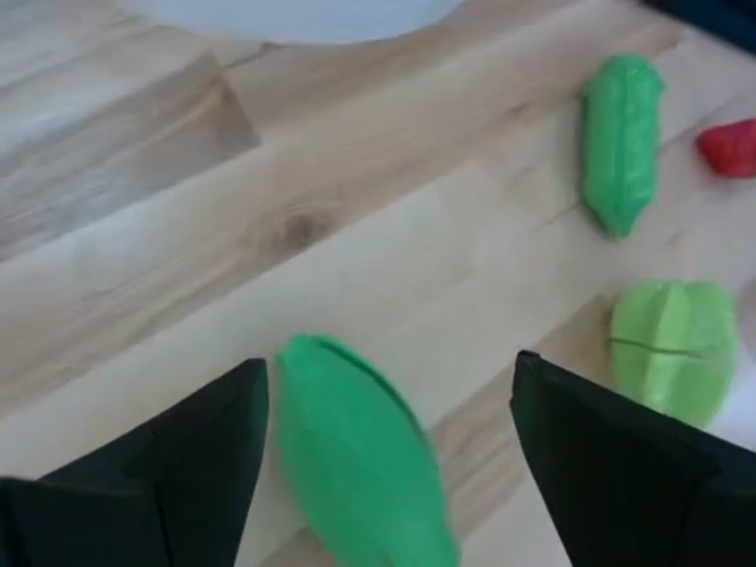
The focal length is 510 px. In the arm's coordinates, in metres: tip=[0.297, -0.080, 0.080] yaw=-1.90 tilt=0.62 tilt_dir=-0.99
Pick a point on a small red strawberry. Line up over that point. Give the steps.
Small red strawberry: at (739, 147)
Where the gripper would land: (297, 371)
Gap right in the image ≈ 0.245 m
Gap up in the image ≈ 0.114 m
Image right, in the arm's axes = (cos(yaw), sin(yaw)) = (cos(-1.90), sin(-1.90)) = (-0.323, -0.946)
Image up, in the arm's axes = (-sin(yaw), cos(yaw)) = (0.946, -0.323)
Move = gap right · image right + gap up · image up = 0.245 · (-0.323, -0.946) + 0.114 · (0.946, -0.323) = (0.029, -0.269) m
Target = tip + move = (0.297, -0.080) + (0.029, -0.269) = (0.326, -0.349) m
Length of the move = √(0.029² + (-0.269)²) = 0.271 m
Lined up before moving (within 0.02 m)? 0.271 ≥ 0.02, so no
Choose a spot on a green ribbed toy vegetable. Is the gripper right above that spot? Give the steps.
Green ribbed toy vegetable: at (627, 86)
Where the gripper would land: (297, 371)
Gap right in the image ≈ 0.160 m
Gap up in the image ≈ 0.131 m
Image right, in the arm's axes = (cos(yaw), sin(yaw)) = (cos(-1.90), sin(-1.90)) = (-0.323, -0.946)
Image up, in the arm's axes = (-sin(yaw), cos(yaw)) = (0.946, -0.323)
Move = gap right · image right + gap up · image up = 0.160 · (-0.323, -0.946) + 0.131 · (0.946, -0.323) = (0.072, -0.194) m
Target = tip + move = (0.297, -0.080) + (0.072, -0.194) = (0.369, -0.274) m
Length of the move = √(0.072² + (-0.194)²) = 0.207 m
Lined up (within 0.02 m)? 0.207 ≥ 0.02, so no
